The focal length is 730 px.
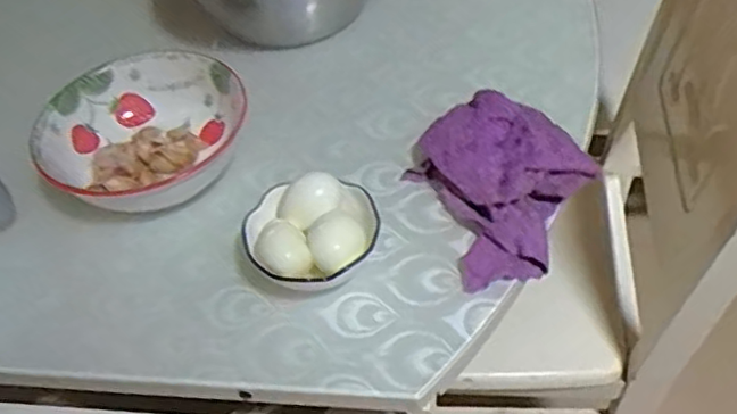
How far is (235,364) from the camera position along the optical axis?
20.64 inches

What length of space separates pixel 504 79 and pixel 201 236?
32.6 centimetres

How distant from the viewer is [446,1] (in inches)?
31.50

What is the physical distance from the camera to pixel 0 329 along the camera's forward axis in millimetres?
559

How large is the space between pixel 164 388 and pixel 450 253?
235 millimetres

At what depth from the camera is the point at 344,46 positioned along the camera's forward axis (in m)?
0.78

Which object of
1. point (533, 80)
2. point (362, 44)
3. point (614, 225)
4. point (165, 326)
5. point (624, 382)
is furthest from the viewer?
point (614, 225)

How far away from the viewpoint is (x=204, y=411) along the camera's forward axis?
2.073ft

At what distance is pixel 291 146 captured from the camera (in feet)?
2.23

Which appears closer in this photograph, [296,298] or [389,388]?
[389,388]

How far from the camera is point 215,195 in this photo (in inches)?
25.24

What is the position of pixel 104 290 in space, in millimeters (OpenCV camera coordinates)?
(-212, 67, 585)

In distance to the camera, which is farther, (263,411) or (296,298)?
(263,411)

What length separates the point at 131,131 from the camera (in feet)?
2.25

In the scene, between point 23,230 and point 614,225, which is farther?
point 614,225

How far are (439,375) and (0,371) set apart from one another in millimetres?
319

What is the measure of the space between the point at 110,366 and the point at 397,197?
26.1 cm

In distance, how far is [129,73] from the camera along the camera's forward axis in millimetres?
672

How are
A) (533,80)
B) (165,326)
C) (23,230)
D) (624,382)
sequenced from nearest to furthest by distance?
1. (165,326)
2. (23,230)
3. (533,80)
4. (624,382)

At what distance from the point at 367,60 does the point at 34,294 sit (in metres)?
0.39

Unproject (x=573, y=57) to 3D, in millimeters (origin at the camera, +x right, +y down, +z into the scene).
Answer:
(201, -146, 713)

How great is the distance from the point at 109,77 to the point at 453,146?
1.051 feet

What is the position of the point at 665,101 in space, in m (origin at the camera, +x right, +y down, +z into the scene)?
(0.355, -0.125, 0.869)
